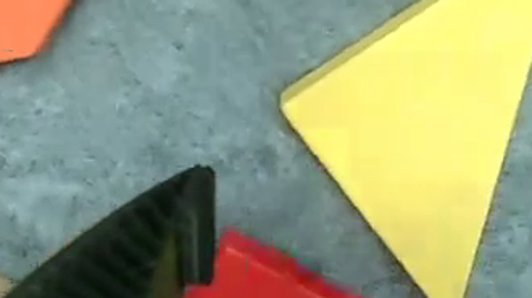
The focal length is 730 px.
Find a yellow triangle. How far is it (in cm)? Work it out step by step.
Position in the image: (408, 116)
Opposite edges: (326, 63), (515, 119)
Apparent span = √((515 − 326)² + (119 − 63)²) = 197 px
Physical span ≈ 4.2 cm
Depth = focal length × physical span ÷ apparent span = 730 × 4.2 ÷ 197 = 15.6 cm
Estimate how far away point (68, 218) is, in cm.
17.2
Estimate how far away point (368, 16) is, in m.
0.156
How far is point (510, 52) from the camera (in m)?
0.151
